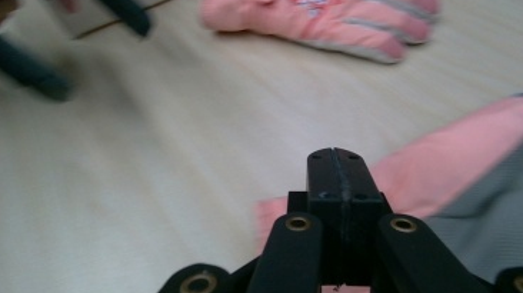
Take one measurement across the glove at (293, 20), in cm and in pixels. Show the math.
Actual span ≈ 20.8 cm
Edge pixels: (203, 20), (432, 20)
Apparent span = 432 - 203 = 229 px
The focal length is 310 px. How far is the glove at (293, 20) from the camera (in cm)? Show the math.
Depth = focal length × actual span / apparent span = 310 × 20.8 / 229 = 28.2 cm
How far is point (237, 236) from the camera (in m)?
0.19
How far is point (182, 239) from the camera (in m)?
0.19
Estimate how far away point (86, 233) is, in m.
0.19
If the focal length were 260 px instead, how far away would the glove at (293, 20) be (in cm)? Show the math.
Depth = focal length × actual span / apparent span = 260 × 20.8 / 229 = 23.6 cm
